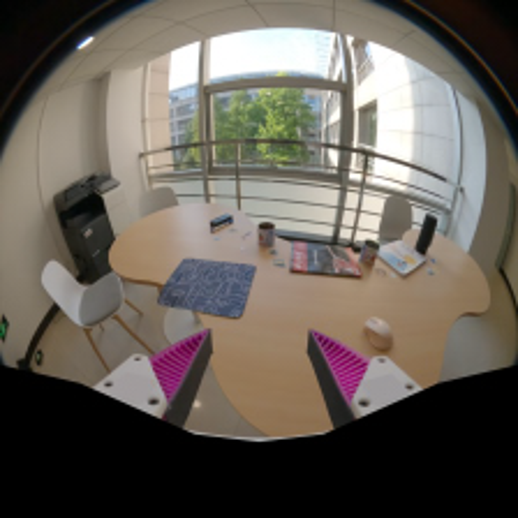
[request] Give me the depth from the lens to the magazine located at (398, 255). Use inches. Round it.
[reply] 31
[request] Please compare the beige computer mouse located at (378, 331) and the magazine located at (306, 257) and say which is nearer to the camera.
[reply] beige computer mouse
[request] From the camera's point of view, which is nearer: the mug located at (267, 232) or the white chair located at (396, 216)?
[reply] mug
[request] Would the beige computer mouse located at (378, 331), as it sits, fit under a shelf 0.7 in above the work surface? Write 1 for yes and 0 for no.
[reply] 0
